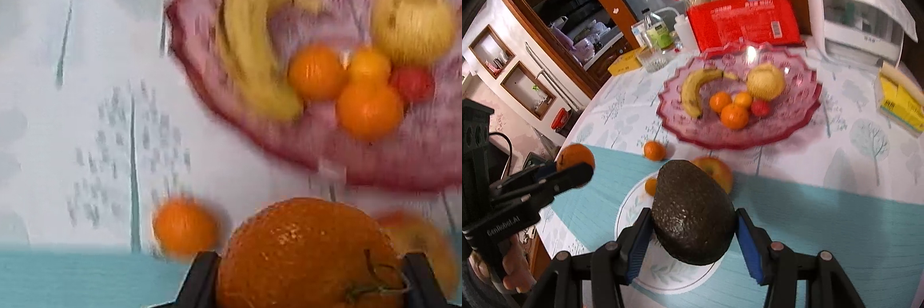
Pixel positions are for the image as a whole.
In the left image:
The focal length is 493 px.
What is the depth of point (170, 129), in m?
0.334
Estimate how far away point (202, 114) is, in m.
0.346
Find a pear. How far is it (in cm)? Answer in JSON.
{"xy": [415, 22], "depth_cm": 33.9}
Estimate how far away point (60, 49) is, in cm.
36.0
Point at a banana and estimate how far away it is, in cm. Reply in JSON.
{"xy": [255, 48], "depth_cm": 30.6}
